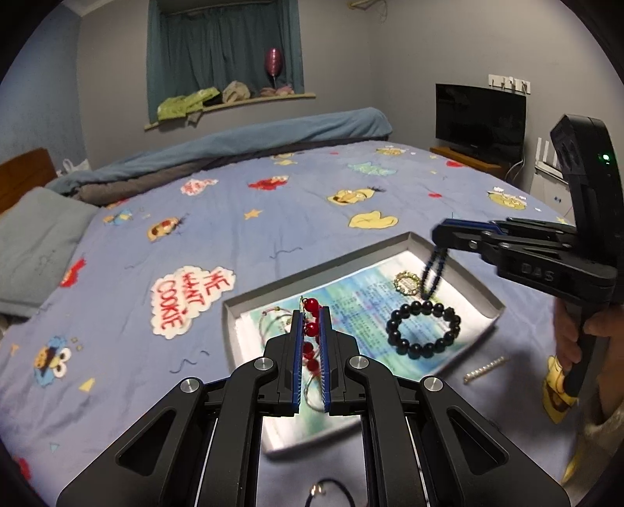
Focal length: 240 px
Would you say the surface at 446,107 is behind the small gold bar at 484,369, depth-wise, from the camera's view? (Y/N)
Y.
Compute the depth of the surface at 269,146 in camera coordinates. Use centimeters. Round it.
I'd estimate 101 centimeters.
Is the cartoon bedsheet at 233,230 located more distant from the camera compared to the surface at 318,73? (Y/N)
N.
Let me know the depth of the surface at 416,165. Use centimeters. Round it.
I'd estimate 76 centimeters.
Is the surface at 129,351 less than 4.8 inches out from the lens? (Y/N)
N.
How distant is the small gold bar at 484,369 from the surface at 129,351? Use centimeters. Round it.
I get 44 centimeters.
